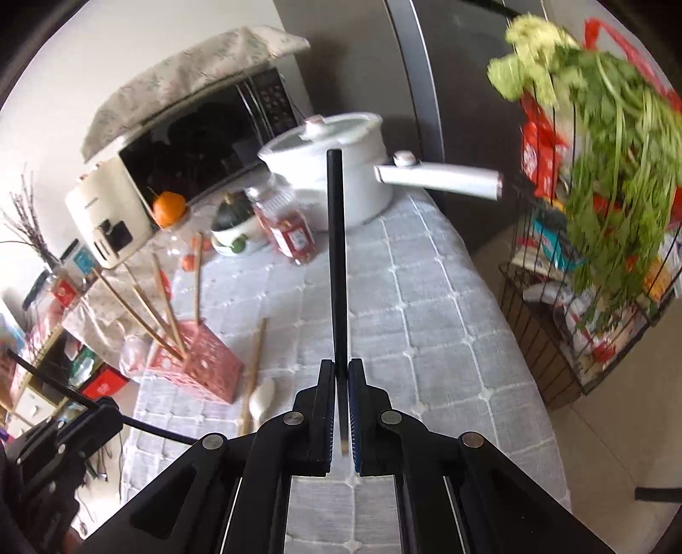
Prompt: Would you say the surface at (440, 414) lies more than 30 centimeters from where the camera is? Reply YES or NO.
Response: NO

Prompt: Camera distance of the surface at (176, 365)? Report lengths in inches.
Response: That's 11.4 inches.

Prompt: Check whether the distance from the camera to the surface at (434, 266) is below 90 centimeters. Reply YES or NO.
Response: YES

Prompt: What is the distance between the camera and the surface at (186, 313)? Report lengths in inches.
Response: Somewhere near 17.7 inches.

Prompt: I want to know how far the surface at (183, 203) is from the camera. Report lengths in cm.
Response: Depth: 46.3 centimeters.

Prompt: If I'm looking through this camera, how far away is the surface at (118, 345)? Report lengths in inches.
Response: Around 25.2 inches.

